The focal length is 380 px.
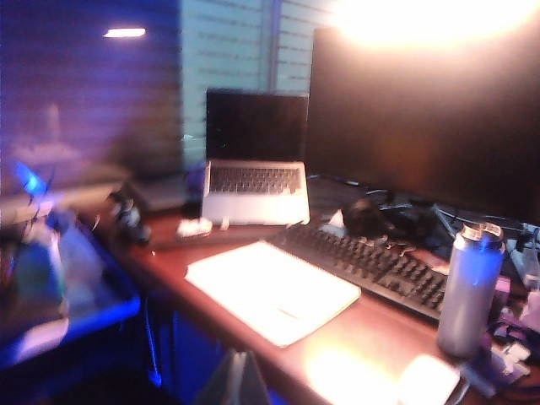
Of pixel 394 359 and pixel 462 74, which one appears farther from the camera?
pixel 462 74

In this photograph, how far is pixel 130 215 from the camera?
100.8 cm

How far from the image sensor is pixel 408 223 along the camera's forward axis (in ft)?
3.324

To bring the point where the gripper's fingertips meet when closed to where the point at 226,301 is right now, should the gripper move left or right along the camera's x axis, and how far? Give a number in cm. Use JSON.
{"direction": "left", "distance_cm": 8.5}

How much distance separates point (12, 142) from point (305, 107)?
875 mm

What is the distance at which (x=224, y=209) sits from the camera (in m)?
1.095

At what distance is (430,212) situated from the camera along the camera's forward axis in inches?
42.18

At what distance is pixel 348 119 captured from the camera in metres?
1.095

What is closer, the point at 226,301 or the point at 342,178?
the point at 226,301

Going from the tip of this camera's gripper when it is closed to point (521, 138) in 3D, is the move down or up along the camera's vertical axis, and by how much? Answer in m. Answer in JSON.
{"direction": "up", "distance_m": 0.172}

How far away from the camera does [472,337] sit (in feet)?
1.944

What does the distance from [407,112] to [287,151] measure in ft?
1.295

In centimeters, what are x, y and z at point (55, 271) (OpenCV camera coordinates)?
(-52.2, 15.9, 90.6)

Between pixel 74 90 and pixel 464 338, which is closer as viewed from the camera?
pixel 464 338

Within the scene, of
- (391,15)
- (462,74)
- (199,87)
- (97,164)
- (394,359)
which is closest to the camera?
(394,359)

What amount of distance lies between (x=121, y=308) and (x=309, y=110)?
77.0cm

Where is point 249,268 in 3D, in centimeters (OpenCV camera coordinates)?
(-6.1, 14.2, 83.3)

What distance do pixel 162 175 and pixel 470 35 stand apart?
105.2 centimetres

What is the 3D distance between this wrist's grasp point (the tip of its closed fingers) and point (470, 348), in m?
0.619

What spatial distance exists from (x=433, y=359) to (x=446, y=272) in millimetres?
286

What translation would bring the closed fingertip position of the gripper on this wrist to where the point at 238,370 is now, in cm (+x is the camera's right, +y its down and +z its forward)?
(0.1, -0.1, -0.9)

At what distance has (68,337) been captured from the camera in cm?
86.7

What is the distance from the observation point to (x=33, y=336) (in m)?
0.817

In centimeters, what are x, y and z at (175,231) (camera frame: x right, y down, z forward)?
(-27.3, 7.5, 102.2)

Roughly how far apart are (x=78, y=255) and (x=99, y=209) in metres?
0.154

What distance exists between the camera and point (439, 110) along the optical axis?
0.908 meters

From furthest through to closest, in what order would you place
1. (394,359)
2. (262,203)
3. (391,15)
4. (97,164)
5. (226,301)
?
(97,164), (262,203), (391,15), (226,301), (394,359)
